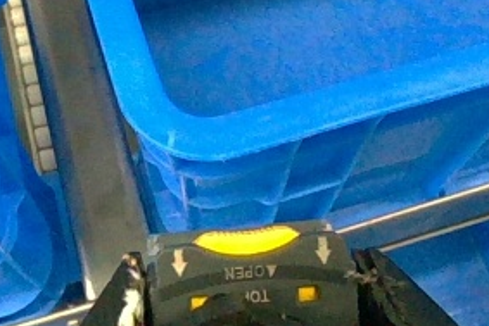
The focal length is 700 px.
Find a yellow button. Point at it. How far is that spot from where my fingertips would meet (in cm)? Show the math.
Where the fingertips would meet: at (253, 279), depth ≈ 10.0 cm
Yellow button: at (235, 244), depth ≈ 9.0 cm
Forward = object depth − fingertip depth = 9.0 − 10.0 = -1.0 cm
Right of the fingertips ≈ -0.3 cm
Down from the fingertips ≈ -0.7 cm
Straight-line distance = √(forward² + right² + down²) = √((-1.0)² + (-0.3)² + (-0.7)²) = 1.3 cm
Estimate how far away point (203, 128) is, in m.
0.213
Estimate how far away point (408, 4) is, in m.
0.432
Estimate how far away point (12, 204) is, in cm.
28.0
